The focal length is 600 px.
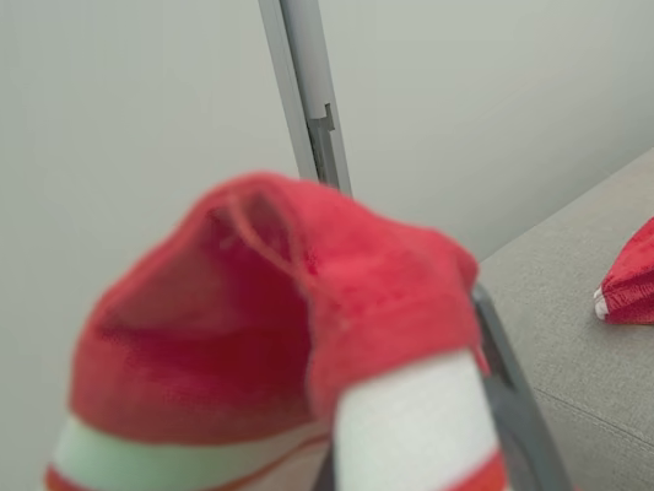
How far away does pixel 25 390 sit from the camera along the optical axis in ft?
2.014

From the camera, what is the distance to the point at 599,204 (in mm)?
670

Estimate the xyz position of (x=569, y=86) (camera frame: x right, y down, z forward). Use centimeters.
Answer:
(44.6, -29.7, 104.7)

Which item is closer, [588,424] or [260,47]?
[588,424]

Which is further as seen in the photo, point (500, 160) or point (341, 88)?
point (500, 160)

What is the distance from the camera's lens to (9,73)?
54.7 cm

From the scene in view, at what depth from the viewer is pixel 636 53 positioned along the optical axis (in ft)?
3.828

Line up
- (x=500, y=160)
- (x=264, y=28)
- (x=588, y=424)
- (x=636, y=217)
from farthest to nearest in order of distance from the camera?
1. (x=500, y=160)
2. (x=264, y=28)
3. (x=636, y=217)
4. (x=588, y=424)

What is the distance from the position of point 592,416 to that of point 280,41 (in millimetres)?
512

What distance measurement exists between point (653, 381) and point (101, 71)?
542 millimetres

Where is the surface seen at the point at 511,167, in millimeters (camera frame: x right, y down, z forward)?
(319, -137, 1005)

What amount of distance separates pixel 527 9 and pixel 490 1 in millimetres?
97

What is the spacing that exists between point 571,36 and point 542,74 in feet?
0.330

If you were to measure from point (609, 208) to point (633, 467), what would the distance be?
353mm

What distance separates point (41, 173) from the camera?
579mm

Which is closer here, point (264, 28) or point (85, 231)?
point (85, 231)

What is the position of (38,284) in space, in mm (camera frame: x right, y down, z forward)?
(-255, 35, 600)

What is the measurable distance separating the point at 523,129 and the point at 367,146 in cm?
35.2

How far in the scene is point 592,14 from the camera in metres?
1.028

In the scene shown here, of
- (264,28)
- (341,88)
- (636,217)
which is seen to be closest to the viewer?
(636,217)

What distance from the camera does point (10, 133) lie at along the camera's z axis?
55.8 centimetres

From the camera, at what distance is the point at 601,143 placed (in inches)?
46.38

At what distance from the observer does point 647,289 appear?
1.416ft
